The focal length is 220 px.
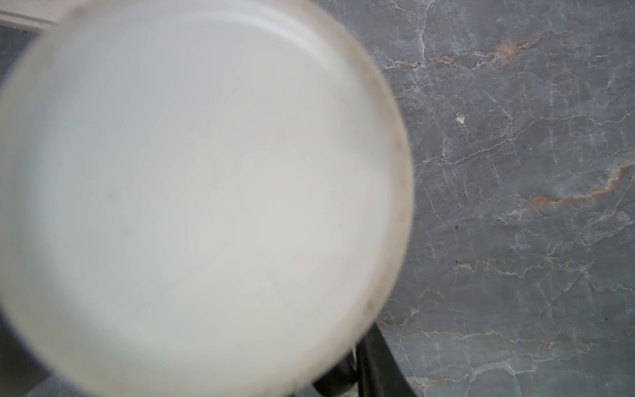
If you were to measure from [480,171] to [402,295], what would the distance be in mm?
92

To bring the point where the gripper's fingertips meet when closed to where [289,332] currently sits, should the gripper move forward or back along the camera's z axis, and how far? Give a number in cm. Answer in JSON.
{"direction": "back", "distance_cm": 1.9}

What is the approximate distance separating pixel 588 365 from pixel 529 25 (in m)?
0.223

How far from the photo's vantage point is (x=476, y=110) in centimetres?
15.1

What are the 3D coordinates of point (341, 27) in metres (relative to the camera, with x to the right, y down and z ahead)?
(0.010, -0.098, 0.144)

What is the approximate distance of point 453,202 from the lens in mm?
147

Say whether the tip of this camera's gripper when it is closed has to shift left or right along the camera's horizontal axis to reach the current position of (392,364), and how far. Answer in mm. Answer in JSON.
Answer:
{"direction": "right", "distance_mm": 20}

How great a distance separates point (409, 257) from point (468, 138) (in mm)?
84

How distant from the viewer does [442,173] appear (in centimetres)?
14.7

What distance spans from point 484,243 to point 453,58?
11.8cm

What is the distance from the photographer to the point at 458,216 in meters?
0.147

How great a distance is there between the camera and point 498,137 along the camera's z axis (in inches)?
5.97

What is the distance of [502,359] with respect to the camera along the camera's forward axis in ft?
0.476

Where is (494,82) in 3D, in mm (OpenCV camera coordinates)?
(115, -69, 153)

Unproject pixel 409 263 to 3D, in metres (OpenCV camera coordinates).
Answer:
(0.053, 0.043, 0.142)

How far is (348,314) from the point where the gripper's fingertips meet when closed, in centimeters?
3.5

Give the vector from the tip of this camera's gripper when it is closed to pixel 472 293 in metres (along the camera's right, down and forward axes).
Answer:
(0.096, 0.012, 0.051)

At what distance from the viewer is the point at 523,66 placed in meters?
0.156

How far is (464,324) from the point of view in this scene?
0.144 m

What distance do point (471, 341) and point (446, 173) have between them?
0.335 feet

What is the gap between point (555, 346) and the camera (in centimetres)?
14.9

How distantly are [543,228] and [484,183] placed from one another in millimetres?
51
